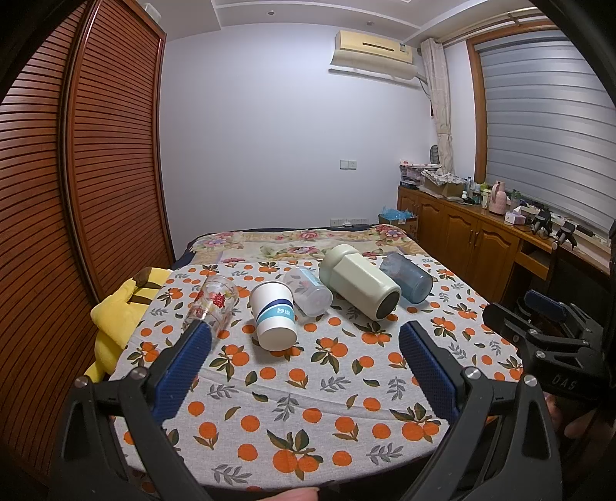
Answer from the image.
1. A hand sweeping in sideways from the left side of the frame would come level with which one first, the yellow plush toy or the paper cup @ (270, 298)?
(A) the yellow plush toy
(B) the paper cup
(A) the yellow plush toy
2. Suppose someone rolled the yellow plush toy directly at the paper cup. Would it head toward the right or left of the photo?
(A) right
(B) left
(A) right
